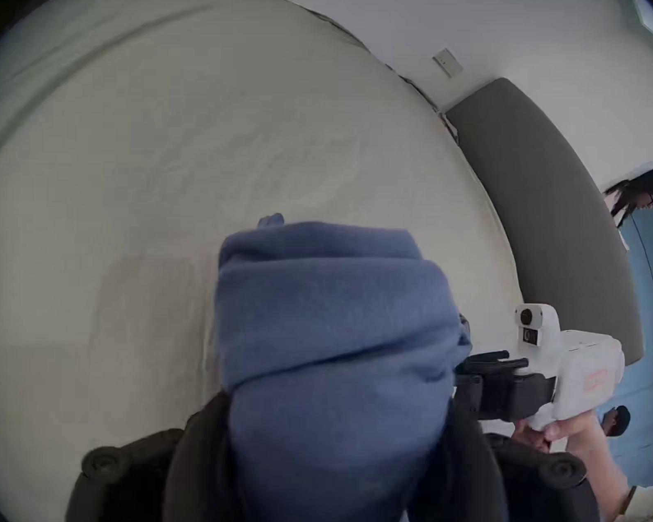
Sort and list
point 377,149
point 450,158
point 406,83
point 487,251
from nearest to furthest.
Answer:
point 377,149 < point 487,251 < point 450,158 < point 406,83

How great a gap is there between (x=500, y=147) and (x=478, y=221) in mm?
646

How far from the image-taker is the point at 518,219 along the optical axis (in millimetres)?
736

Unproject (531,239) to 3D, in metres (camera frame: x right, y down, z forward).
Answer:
(0.797, -0.104, 0.680)

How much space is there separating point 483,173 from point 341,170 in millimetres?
1030

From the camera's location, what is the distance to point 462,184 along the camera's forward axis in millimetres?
599

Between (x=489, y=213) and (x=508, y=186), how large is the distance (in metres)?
0.19

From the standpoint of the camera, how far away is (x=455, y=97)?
1019mm

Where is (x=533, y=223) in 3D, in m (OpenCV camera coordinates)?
(0.813, -0.172, 0.681)

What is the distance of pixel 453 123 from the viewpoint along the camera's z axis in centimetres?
105.6

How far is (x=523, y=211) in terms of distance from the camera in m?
0.72

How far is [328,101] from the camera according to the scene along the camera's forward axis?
268 mm

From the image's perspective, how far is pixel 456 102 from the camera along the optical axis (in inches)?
40.96

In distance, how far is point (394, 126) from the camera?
15.16 inches

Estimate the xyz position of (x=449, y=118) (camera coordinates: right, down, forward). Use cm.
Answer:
(69.2, -84.7, 107.8)

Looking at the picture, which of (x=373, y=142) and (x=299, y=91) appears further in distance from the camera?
(x=373, y=142)

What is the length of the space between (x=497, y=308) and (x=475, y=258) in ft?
0.43

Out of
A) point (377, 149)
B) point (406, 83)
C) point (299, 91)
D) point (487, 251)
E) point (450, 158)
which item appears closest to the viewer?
point (299, 91)

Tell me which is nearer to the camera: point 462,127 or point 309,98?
point 309,98

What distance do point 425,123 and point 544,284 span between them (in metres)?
0.72

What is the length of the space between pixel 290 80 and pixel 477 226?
21.36 inches

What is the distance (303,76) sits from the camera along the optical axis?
10.18 inches

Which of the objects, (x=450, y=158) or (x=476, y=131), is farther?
(x=476, y=131)
